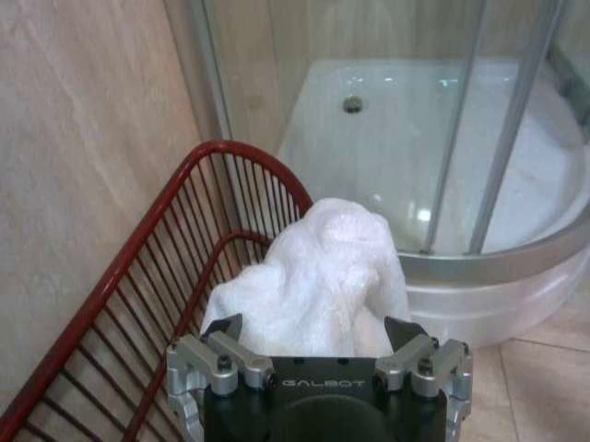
> From where this photo was taken, how far away is the surface at (434, 94)? Measure in centimetres.
42.2 centimeters
> Depth of the surface at (63, 252) from the viewer? Measure in centimetres.
31.4 centimeters
> Okay, the surface at (329, 244) versus the surface at (293, 127): which one's closer to the camera?
The surface at (329, 244)
> Is the white towel located at (318, 276) farther from the camera than the surface at (419, 238)?
No
> At what distance from the camera does the surface at (527, 273) appear? Measure in centimetres.
58.9 centimeters
> Depth estimate for the surface at (403, 168), please. Measure in centimetres.
49.6 centimeters
> Between the surface at (434, 94) and the white towel located at (318, 276), what's the distance? Measure in centimetres.
33.0 centimeters
